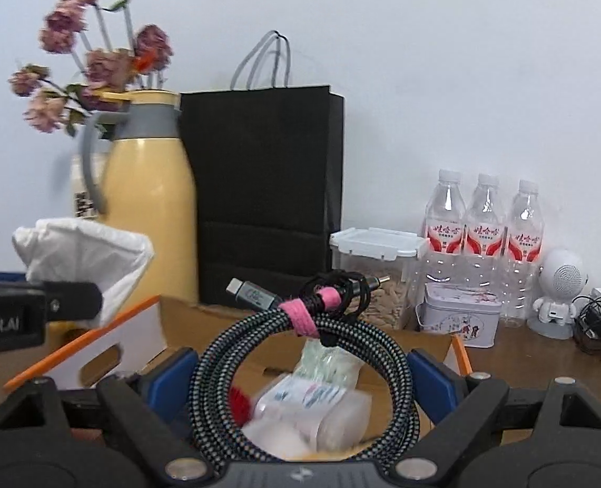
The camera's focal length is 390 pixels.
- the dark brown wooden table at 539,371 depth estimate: 41.1 centimetres
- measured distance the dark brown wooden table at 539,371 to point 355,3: 61.7 centimetres
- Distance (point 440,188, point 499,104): 17.2 centimetres
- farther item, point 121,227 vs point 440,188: point 440,188
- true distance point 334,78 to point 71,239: 53.8 centimetres
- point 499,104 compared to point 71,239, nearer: point 71,239
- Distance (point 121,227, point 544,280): 60.4 centimetres
